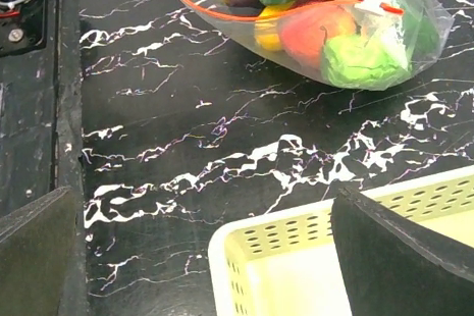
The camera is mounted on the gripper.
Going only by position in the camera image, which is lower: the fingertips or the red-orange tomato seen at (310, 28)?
the fingertips
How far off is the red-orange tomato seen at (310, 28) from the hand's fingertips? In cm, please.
about 24.2 cm
